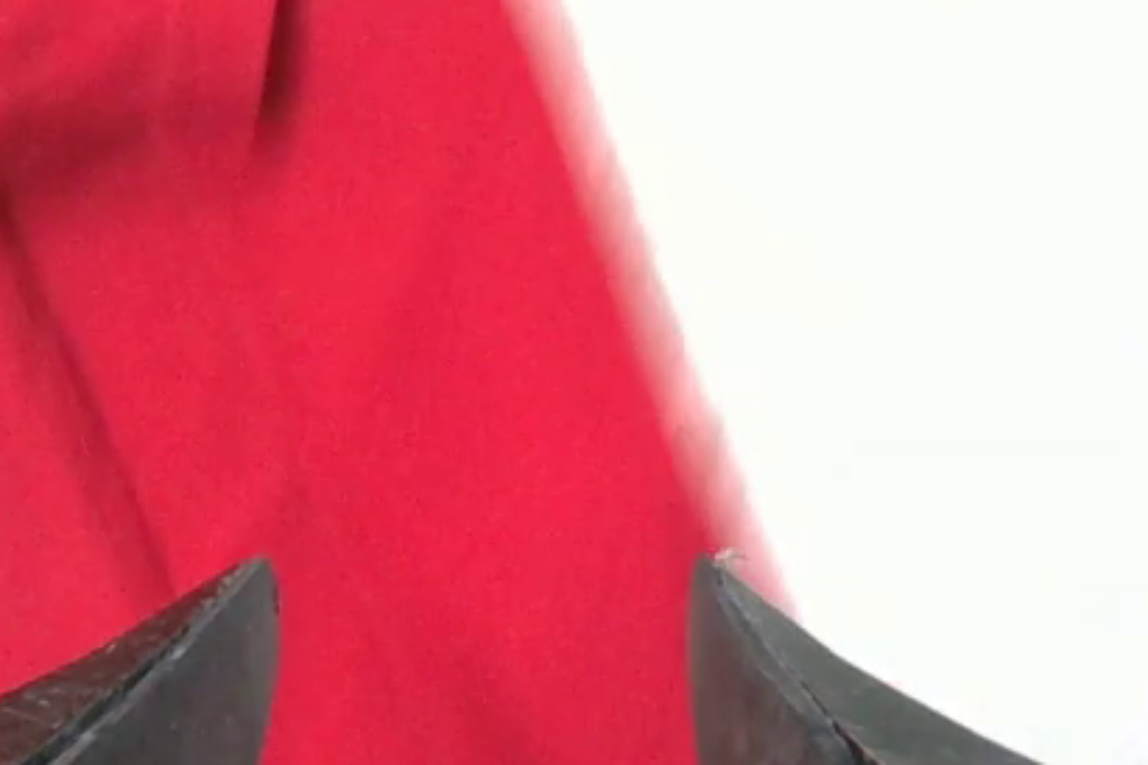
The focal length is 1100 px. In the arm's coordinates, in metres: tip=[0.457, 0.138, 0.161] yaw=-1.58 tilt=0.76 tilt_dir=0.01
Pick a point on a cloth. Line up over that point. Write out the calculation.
Cloth: at (99, 227)
Where the gripper would land: (513, 464)
Error right in the image: about -0.108 m
Error up in the image: about 0.061 m
Image right, in the arm's axes = (cos(yaw), sin(yaw)) = (cos(-1.58), sin(-1.58)) = (-0.009, -1.000)
Image up, in the arm's axes = (-sin(yaw), cos(yaw)) = (1.000, -0.009)
Move = error right * image right + error up * image up = -0.108 * (-0.009, -1.000) + 0.061 * (1.000, -0.009) = (0.062, 0.107) m
Target = tip + move = (0.457, 0.138) + (0.062, 0.107) = (0.519, 0.245) m
Length of the move = sqrt(0.062^2 + 0.107^2) = 0.124 m
Lined up before the move (within 0.02 m)? 0.124 >= 0.02, so no
